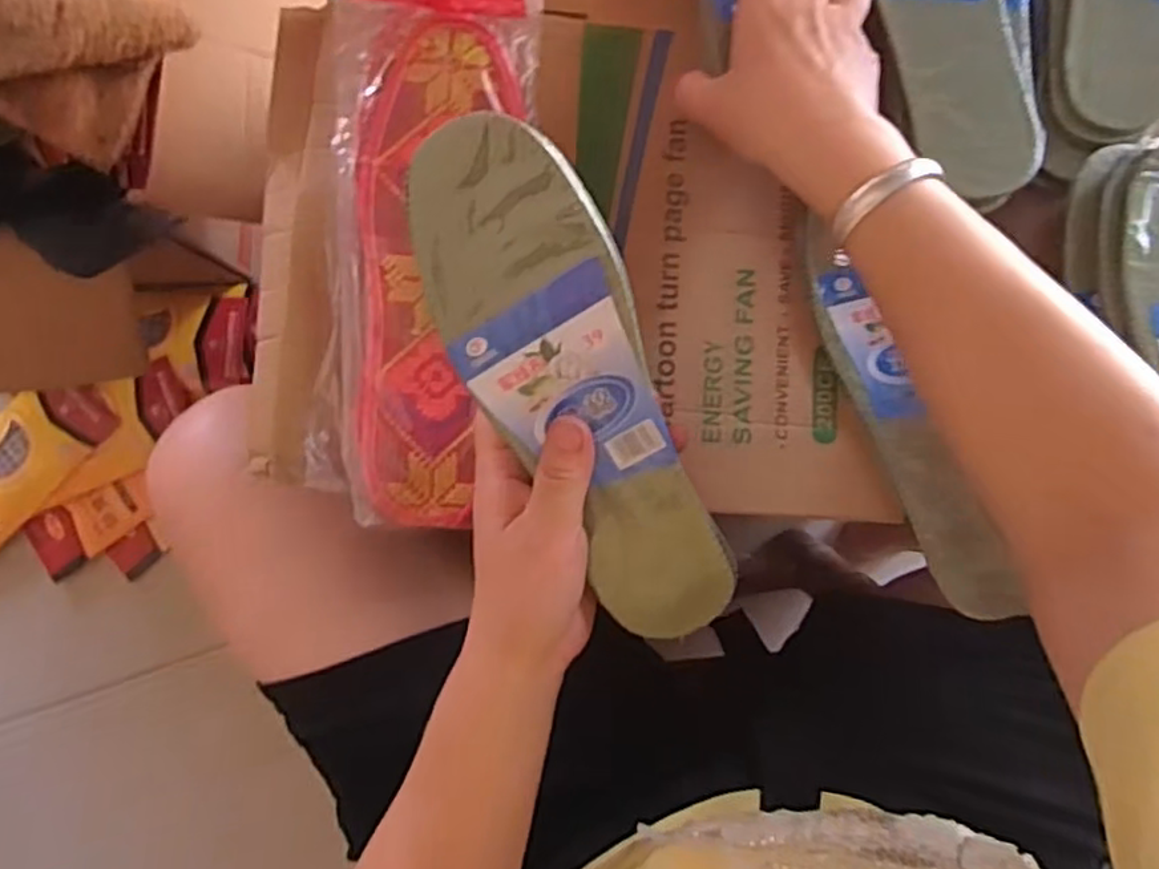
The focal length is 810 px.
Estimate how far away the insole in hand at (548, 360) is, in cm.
34.1
